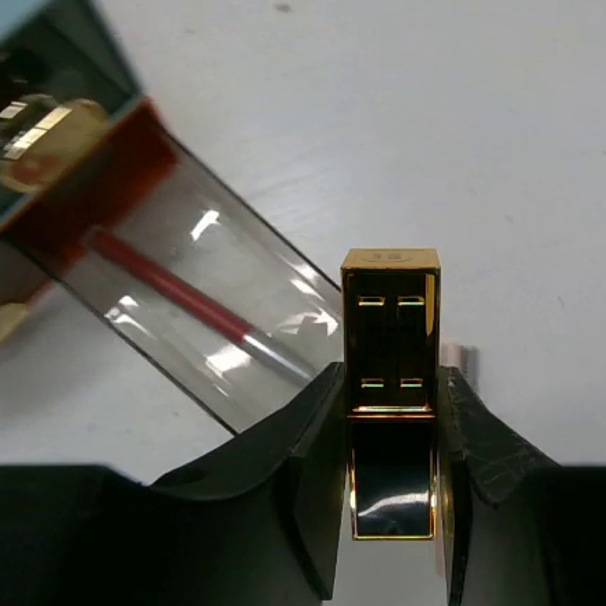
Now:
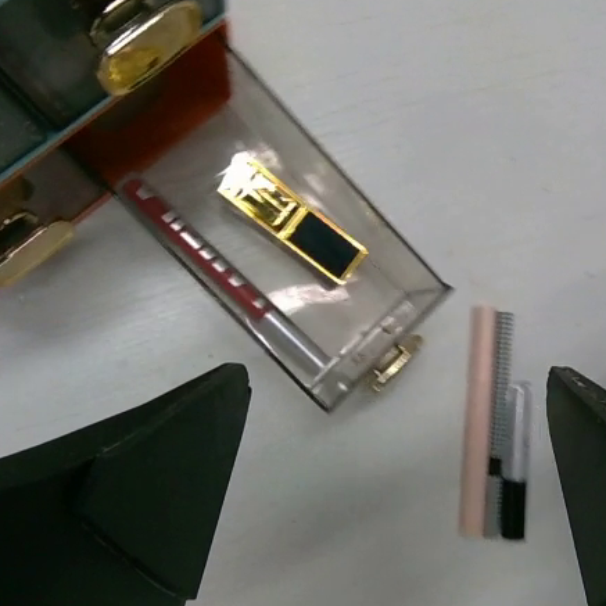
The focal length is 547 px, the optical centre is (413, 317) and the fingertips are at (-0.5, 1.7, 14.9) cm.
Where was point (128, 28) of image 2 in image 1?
[23, 132]
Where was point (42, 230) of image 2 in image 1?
out of view
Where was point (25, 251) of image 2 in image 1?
out of view
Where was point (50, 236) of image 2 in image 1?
[5, 317]
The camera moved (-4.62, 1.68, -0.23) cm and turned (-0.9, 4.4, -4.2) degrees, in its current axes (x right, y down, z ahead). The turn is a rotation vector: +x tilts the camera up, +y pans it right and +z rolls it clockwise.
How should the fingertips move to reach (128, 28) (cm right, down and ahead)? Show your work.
In image 1: (23, 132)
Lens distortion: small
With the camera's turn undone = (23, 132) rotated by (0.9, -4.4, 4.2) degrees = (-30, 79)
Disparity in x = -30 - 128 = -158 px
Pixels from centre = -30 - 413 = -443 px
Depth = (focal length * move right - pixels from centre * move ahead) / disparity = (547 * (-4.62) - (-443) * (-0.23)) / (-158) = (-2527.14 - 101.89) / (-158) = -2629.03 / (-158) = 16.6 cm
Right of the camera ≈ -8.8 cm
Down from the camera ≈ -8.9 cm
From the fingertips = (right, down, depth) - fingertips = (-8.8, -8.9, 16.6) - (-0.5, 1.7, 14.9) = (-8.3, -10.6, 1.7) cm
Between the fingers? no
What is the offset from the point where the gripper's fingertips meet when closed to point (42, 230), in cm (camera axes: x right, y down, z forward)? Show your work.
In image 1: out of view, so can't triangulate
Estimated depth ≈ 21.8 cm
Right of the camera ≈ -15.0 cm
Down from the camera ≈ -3.5 cm
From the fingertips = (right, down, depth) - fingertips = (-15.0, -3.5, 21.8) - (-0.5, 1.7, 14.9) = (-14.5, -5.2, 6.9) cm
Between the fingers? no
